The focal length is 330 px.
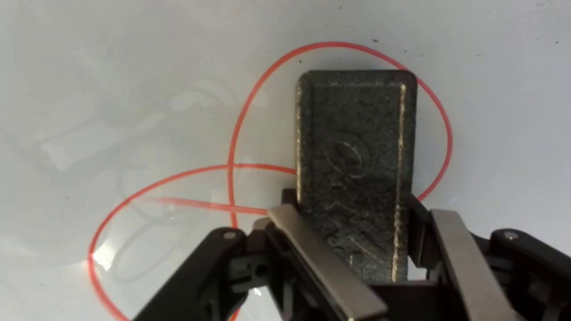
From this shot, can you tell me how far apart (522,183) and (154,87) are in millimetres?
206

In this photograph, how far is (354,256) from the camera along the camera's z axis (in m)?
0.14

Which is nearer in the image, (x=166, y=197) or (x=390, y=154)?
(x=390, y=154)

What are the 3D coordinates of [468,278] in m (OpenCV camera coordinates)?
(0.048, 0.031, 0.088)

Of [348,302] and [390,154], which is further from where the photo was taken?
[390,154]

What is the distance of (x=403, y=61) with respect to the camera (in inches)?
6.75

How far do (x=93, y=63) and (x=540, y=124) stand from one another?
237 millimetres

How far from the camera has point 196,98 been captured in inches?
6.41

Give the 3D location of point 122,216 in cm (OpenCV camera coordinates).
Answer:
(-8.3, 2.7, 16.6)

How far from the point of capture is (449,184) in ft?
0.60

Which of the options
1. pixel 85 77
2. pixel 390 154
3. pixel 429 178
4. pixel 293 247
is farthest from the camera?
pixel 429 178

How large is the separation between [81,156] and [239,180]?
0.08 m

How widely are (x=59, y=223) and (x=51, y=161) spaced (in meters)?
0.03

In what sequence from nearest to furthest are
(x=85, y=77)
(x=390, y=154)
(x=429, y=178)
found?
(x=390, y=154) < (x=85, y=77) < (x=429, y=178)

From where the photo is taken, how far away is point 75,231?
0.538ft

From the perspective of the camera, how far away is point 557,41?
179mm

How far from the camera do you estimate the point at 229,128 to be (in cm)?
16.7

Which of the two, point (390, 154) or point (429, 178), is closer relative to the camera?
point (390, 154)

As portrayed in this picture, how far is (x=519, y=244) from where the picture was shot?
4.44 inches

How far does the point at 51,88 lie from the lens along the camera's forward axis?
15.5 cm

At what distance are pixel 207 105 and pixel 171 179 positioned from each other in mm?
42

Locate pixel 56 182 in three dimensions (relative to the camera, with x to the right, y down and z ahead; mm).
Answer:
(-113, 10, 160)

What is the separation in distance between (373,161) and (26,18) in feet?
0.55
